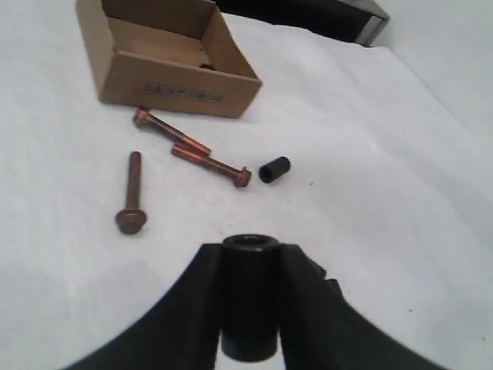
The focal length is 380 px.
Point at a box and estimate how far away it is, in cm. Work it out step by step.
Pixel: (180, 86)
Endpoints: (88, 59), (246, 59)
Size in pixels = 246 - 88 = 158 px
Actual size ≈ 15.6 cm
Depth = focal length × actual size / size in pixels = 380 × 15.6 / 158 = 37.5 cm
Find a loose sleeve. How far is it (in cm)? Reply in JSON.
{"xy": [274, 169], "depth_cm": 36.2}
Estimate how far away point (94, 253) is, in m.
0.238
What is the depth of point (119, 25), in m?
0.423
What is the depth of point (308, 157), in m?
0.435
